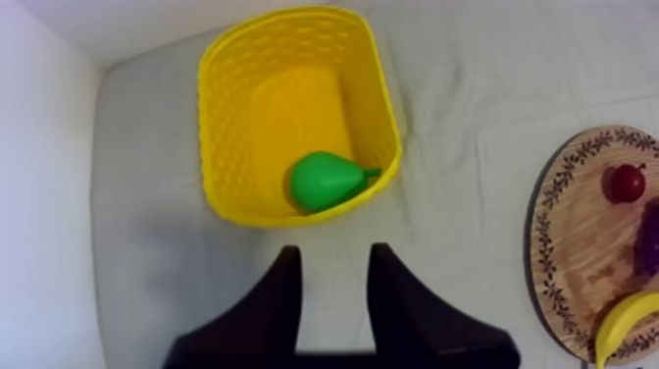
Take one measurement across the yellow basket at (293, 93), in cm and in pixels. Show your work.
Actual size: about 19.1 cm
Edges: (200, 136), (389, 98)
Size in the image = sqrt((389 - 200)^2 + (136 - 98)^2) = 193 px
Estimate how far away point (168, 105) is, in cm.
50.1
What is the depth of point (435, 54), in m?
0.475
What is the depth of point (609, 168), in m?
0.411
